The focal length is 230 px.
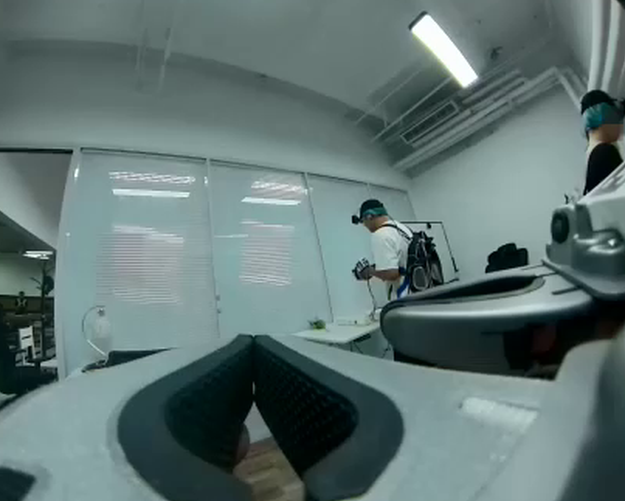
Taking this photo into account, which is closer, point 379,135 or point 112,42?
point 112,42

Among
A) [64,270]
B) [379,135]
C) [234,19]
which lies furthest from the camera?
[379,135]

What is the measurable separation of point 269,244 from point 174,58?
2.06 metres

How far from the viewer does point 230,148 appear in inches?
74.29

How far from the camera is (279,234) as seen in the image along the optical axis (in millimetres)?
2025

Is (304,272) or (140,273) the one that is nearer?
(140,273)

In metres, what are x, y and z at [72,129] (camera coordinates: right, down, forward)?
(-1.812, -0.928, 1.048)

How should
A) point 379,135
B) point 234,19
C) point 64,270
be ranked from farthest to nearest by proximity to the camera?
point 379,135 → point 234,19 → point 64,270

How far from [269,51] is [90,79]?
1738 millimetres

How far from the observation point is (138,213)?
1.36 metres

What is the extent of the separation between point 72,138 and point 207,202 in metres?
1.24

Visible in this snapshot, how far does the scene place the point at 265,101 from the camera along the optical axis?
2251 mm

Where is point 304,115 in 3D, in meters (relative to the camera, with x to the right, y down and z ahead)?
(-0.034, -1.611, 2.561)

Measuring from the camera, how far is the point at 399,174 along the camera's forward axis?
3505mm

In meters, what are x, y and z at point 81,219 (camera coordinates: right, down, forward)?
(-1.565, -0.181, 1.102)

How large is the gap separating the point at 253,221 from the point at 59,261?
151.1cm

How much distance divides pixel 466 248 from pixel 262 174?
111.96 inches

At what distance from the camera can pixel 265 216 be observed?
1977mm

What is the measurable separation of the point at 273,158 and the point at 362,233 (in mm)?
1264

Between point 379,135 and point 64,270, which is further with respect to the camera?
point 379,135

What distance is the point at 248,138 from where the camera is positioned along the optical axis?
2025mm

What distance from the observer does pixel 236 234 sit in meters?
1.78

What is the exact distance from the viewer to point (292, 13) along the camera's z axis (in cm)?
145.5
